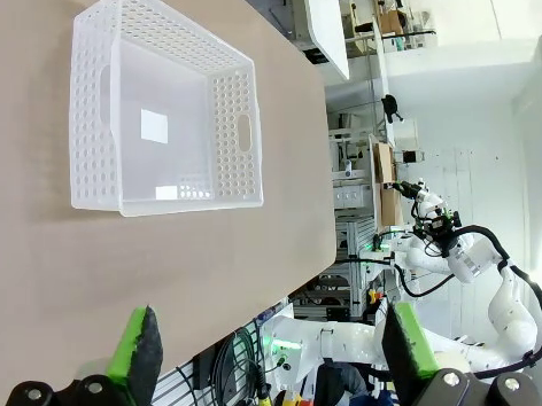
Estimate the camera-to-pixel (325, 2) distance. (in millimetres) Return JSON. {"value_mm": 1508}
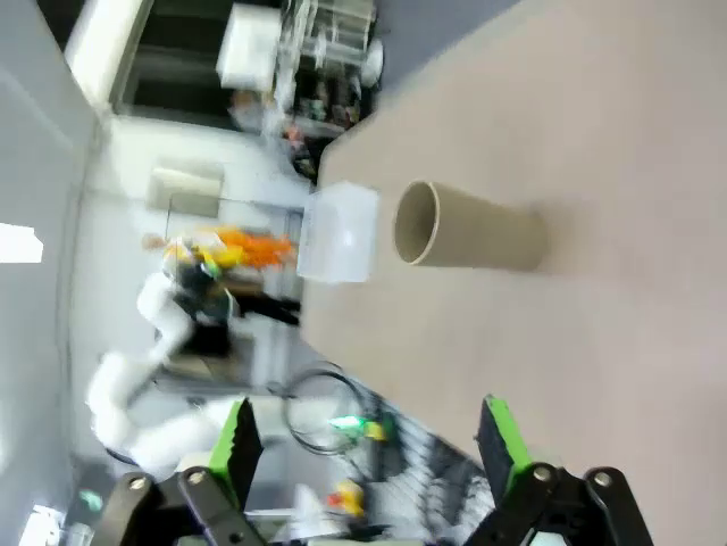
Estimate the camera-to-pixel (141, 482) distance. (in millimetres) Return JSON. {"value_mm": 88}
